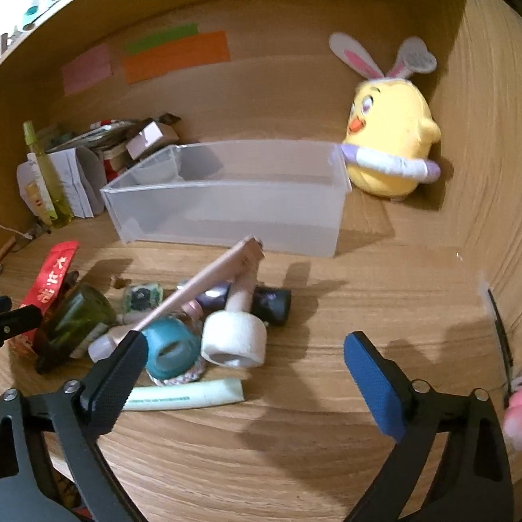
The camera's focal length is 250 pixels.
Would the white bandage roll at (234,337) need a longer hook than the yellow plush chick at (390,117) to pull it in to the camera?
no

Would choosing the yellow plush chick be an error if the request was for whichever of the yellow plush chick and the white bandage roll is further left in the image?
yes

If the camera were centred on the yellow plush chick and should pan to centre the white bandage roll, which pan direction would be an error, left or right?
right

